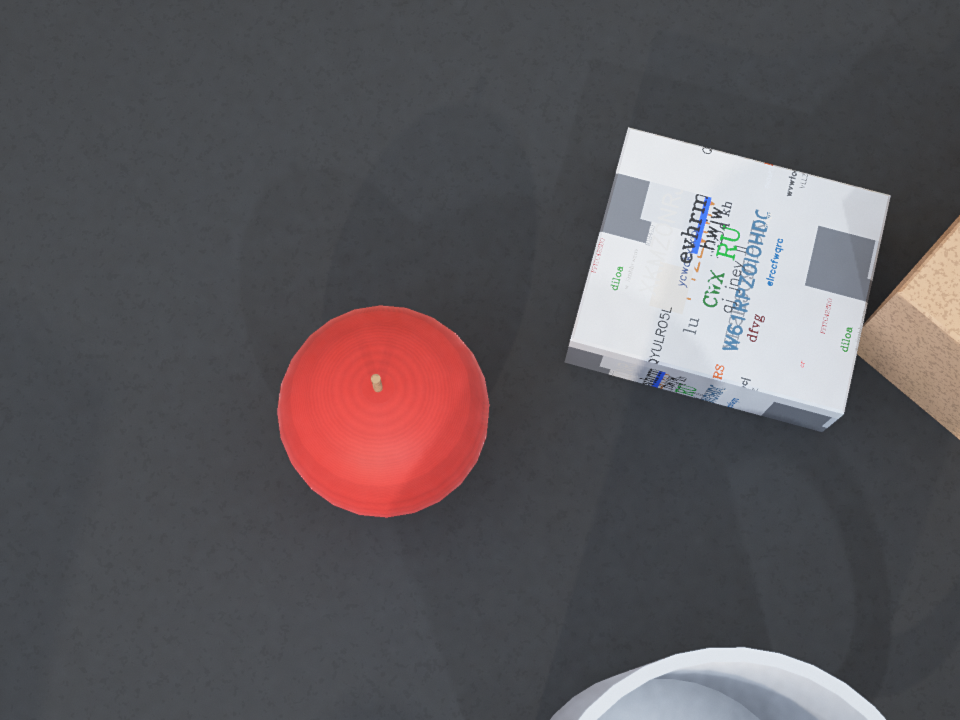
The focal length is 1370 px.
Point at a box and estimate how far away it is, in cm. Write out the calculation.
Position in the image: (730, 281)
Edges: (596, 244), (864, 315)
Size in the image = sqrt((864 - 596)**2 + (315 - 244)**2) = 277 px
Actual size ~ 8.3 cm
Distance from the camera = focal length * actual size / size in the image = 1370 * 8.3 / 277 = 41.1 cm
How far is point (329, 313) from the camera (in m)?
0.43
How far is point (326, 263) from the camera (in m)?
0.44
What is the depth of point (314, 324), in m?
0.43
